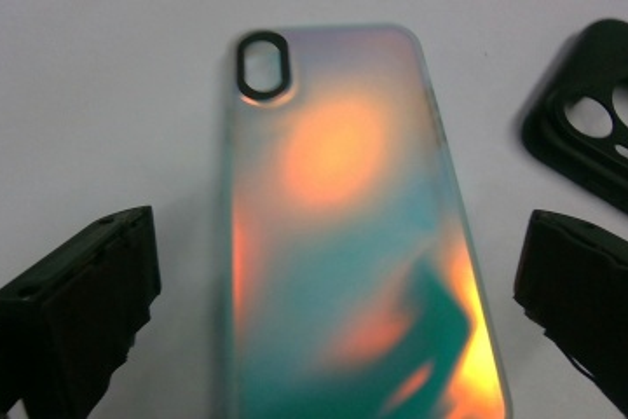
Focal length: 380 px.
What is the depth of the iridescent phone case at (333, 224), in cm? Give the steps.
True span ≈ 8.0 cm
Edges: (224, 228), (465, 220)
Apparent span = √((465 − 224)² + (228 − 220)²) = 241 px
Depth = focal length × true span ÷ apparent span = 380 × 8.0 ÷ 241 = 12.6 cm
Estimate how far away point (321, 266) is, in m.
0.120
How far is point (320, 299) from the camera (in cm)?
11.6
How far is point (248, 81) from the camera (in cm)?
14.6
